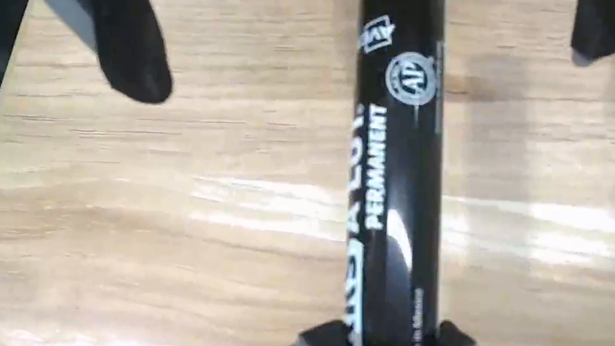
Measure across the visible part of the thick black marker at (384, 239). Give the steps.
True size ≈ 1.7 cm
Endpoints: (348, 239), (439, 241)
Size in the image = √((439 - 348)² + (241 - 239)²) = 91 px
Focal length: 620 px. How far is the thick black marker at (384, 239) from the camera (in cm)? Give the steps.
Depth = focal length × true size / size in the image = 620 × 1.7 / 91 = 11.6 cm
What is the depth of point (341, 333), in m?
0.112
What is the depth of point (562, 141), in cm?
21.7
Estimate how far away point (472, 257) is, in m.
0.207
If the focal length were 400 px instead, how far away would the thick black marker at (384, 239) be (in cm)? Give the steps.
Depth = focal length × true size / size in the image = 400 × 1.7 / 91 = 7.5 cm
